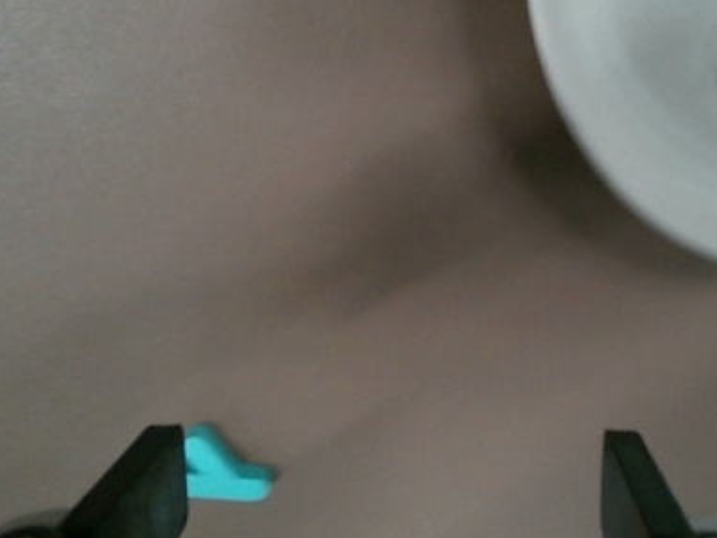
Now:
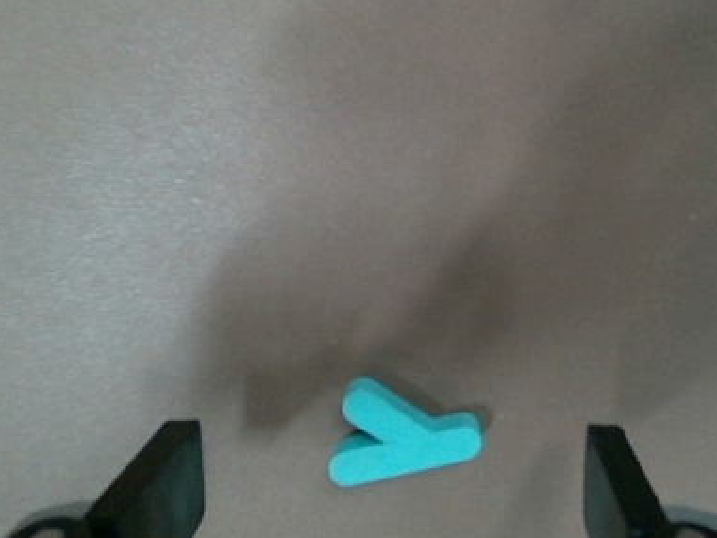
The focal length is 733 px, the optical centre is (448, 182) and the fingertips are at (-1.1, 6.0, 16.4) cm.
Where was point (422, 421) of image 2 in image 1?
[232, 467]
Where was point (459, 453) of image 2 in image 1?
[250, 495]
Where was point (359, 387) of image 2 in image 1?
[198, 435]
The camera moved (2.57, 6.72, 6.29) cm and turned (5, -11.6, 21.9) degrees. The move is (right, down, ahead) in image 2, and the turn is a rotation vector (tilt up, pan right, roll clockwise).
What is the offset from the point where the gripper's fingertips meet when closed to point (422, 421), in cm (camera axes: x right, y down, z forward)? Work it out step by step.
Match in image 1: (232, 467)
Lens distortion: small
With the camera's turn undone = (232, 467) rotated by (-5, 11.6, -21.9) degrees = (512, 568)
Shift in y = 568 - 421 = 147 px
Pixels from centre = 568 - 182 = 386 px
Depth = (focal length * move down - pixels from centre * move ahead) / shift = (733 * 6.72 - 386 * 6.29) / 147 = (4925.76 - 2427.94) / 147 = 2497.82 / 147 = 17.0 cm
Right of the camera = (x - centre x) * depth / focal length = (422 - 448) * 17.0 / 733 = -0.6 cm
Down from the camera = (y - centre y) * depth / focal length = (421 - 182) * 17.0 / 733 = 5.5 cm
From the fingertips = (right, down, depth) - fingertips = (-0.6, 5.5, 17.0) - (-1.1, 6.0, 16.4) = (0.5, -0.5, 0.6) cm
If I closed now, would that point be between the fingertips? maybe
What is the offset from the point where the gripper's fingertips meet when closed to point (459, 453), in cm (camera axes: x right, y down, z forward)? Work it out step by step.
Match in image 1: (250, 495)
Lens distortion: small
With the camera's turn undone = (250, 495) rotated by (-5, 11.6, -21.9) degrees = (539, 592)
Shift in y = 592 - 453 = 139 px
Pixels from centre = 592 - 182 = 410 px
Depth = (focal length * move down - pixels from centre * move ahead) / shift = (733 * 6.72 - 410 * 6.29) / 139 = (4925.76 - 2578.9) / 139 = 2346.86 / 139 = 16.9 cm
Right of the camera = (x - centre x) * depth / focal length = (459 - 448) * 16.9 / 733 = 0.3 cm
Down from the camera = (y - centre y) * depth / focal length = (453 - 182) * 16.9 / 733 = 6.2 cm
From the fingertips = (right, down, depth) - fingertips = (0.3, 6.2, 16.9) - (-1.1, 6.0, 16.4) = (1.4, 0.2, 0.5) cm
If I closed now, would that point be between the fingertips? yes
